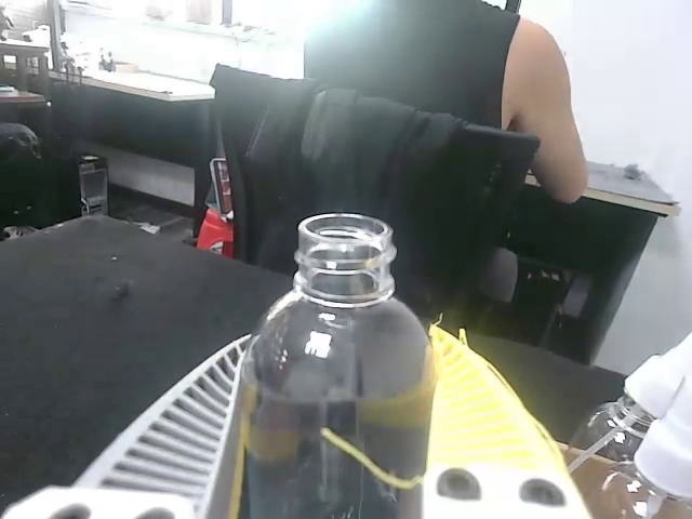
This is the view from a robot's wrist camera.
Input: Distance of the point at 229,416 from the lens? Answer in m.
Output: 0.09
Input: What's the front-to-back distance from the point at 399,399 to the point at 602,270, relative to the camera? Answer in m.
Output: 1.33
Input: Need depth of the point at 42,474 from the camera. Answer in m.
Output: 0.26
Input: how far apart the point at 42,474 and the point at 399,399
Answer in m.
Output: 0.25
